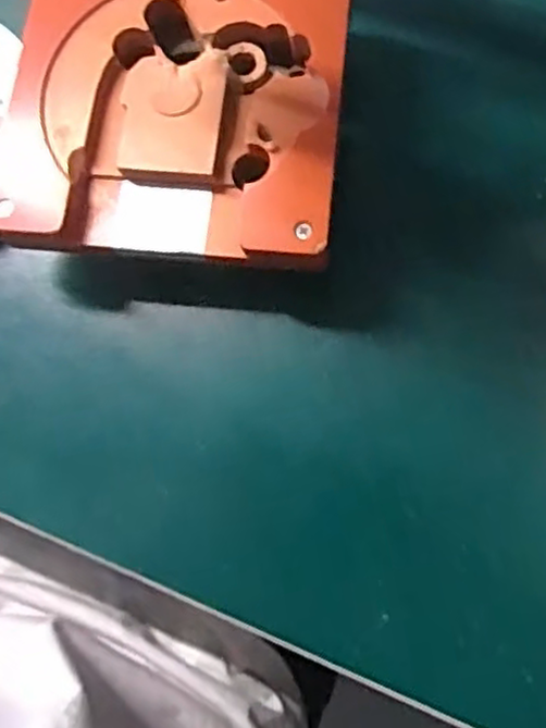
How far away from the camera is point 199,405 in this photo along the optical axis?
14.66 inches

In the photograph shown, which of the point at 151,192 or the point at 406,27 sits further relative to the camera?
the point at 406,27

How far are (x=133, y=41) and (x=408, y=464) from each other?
0.760 ft

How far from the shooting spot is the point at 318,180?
0.314m

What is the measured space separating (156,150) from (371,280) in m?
0.120

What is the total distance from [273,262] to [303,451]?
91 mm

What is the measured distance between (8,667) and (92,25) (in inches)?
12.66

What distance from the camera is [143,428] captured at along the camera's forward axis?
0.375m

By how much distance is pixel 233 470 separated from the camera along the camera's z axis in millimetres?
369

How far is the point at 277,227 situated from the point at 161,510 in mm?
141

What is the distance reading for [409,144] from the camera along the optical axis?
0.380 metres

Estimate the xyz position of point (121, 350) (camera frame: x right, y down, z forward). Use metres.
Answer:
(-0.072, -0.009, 0.379)

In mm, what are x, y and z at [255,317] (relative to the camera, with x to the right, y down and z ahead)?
(-8, -24, 369)

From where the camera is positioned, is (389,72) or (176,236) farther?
(389,72)

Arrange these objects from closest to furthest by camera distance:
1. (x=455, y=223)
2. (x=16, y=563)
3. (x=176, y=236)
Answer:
(x=176, y=236) → (x=455, y=223) → (x=16, y=563)

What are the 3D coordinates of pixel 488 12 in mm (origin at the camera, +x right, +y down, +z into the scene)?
(117, -189, 378)

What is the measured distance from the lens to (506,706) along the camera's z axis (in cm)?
33.4

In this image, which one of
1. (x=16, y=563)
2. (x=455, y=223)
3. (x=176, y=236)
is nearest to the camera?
(x=176, y=236)

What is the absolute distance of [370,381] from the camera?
0.362m

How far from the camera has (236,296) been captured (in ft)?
1.214

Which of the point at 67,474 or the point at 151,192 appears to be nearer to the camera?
the point at 151,192

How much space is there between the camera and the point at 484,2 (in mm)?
379

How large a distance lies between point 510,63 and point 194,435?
0.814 ft
